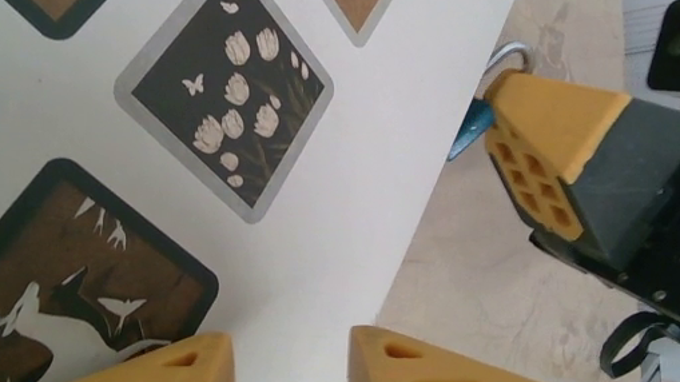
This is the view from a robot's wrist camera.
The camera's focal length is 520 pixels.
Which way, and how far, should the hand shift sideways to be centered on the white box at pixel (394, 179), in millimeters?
28 millimeters right
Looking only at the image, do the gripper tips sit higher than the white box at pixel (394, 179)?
no
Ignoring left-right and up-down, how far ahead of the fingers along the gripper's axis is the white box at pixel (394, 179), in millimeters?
48 millimeters
